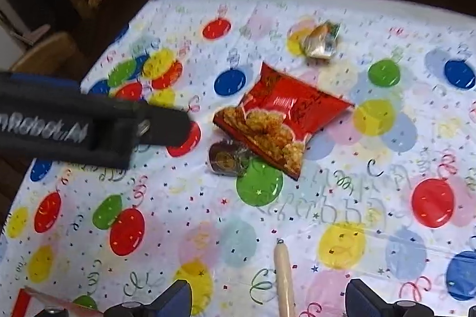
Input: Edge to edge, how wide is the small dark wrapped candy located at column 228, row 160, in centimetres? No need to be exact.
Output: 4 centimetres.
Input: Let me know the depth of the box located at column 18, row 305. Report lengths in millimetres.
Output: 208 millimetres.
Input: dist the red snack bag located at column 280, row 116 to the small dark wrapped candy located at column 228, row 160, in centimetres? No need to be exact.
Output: 6 centimetres.
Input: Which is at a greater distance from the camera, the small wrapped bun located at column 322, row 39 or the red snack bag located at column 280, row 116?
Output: The small wrapped bun.
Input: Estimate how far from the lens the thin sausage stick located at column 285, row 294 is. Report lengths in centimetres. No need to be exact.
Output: 28 centimetres.
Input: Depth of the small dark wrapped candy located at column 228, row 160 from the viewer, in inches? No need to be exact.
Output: 13 inches.
